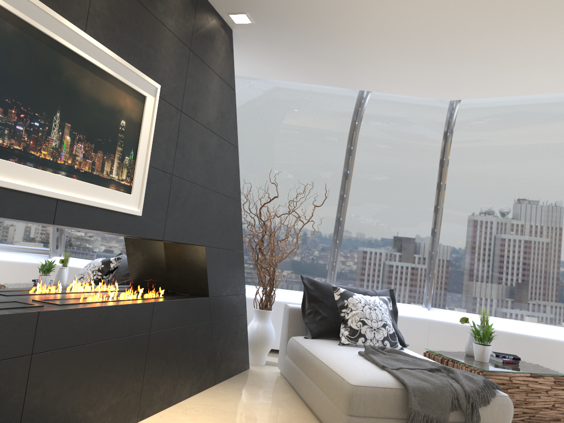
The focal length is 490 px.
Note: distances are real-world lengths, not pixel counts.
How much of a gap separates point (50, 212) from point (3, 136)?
421 millimetres

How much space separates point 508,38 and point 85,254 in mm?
3277

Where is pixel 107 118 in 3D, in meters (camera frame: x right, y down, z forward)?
(-0.92, -0.49, 2.56)

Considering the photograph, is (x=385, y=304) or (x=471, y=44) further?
(x=385, y=304)

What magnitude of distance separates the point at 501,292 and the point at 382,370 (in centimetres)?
327

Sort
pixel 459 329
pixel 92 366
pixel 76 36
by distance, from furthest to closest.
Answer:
pixel 459 329, pixel 92 366, pixel 76 36

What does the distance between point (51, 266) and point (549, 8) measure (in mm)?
3431

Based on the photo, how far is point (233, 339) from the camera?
4.46m

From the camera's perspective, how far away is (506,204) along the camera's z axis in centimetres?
579

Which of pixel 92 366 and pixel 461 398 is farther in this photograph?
pixel 461 398

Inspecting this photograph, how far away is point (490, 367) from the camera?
421 cm

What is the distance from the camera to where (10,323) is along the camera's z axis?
82.5 inches

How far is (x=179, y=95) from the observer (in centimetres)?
324

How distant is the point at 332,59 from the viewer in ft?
13.9

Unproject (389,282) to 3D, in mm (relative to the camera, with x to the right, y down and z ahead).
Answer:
(1406, 936, 6410)

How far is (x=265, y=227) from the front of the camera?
509 cm

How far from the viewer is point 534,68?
3956 mm

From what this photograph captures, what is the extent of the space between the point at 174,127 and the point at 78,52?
955mm

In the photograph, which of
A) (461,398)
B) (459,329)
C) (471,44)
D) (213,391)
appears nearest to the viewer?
(461,398)

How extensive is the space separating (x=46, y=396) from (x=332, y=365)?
1893 millimetres

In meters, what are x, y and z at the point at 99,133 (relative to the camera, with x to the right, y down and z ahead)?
(-0.94, -0.40, 2.52)

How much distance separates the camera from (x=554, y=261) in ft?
18.4

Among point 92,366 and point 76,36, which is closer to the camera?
point 76,36
